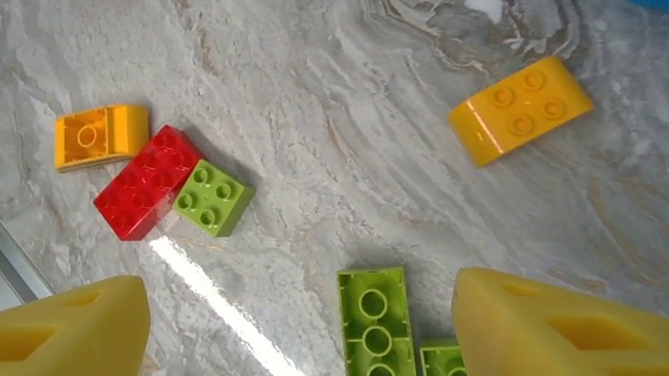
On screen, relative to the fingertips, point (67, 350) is lower.
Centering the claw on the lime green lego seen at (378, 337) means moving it 38 mm right and 110 mm down.
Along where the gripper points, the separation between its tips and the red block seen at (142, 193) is 146 mm.
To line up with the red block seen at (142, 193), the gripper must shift left.
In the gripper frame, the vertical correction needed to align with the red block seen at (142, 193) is 75 mm down.
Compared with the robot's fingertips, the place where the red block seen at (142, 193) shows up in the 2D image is higher.
